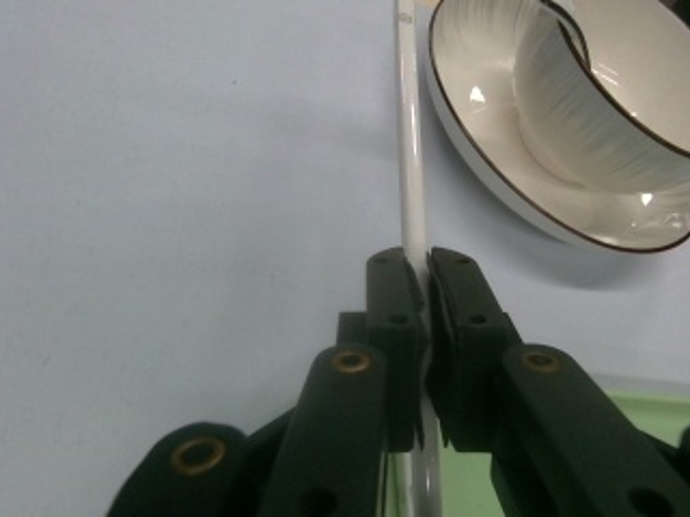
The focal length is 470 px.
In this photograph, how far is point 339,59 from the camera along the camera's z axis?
0.784ft

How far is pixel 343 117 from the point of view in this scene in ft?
0.730

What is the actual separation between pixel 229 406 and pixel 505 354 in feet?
0.342

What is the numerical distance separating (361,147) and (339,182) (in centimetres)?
2.5

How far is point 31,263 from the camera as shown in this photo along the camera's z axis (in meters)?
0.149

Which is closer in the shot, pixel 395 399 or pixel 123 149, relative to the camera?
pixel 395 399

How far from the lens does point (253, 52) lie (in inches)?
8.65

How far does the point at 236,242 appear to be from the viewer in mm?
176

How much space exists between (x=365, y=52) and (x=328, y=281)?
0.136 metres

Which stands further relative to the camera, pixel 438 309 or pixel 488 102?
pixel 488 102

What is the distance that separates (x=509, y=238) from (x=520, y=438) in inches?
6.95

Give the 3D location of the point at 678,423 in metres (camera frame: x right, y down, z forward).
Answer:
(0.154, 0.077, 0.206)

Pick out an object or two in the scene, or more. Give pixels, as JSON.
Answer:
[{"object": "bowl", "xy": [617, 87]}, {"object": "thin white chopstick", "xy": [410, 160]}]

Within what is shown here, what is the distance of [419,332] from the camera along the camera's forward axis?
77mm

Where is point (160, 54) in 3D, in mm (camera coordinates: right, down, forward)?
(-77, -86, 201)

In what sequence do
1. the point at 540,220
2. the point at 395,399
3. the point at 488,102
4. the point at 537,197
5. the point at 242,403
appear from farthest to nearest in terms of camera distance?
the point at 488,102
the point at 537,197
the point at 540,220
the point at 242,403
the point at 395,399

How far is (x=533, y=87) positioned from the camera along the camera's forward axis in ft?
0.672

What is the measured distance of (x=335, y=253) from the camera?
0.619 ft
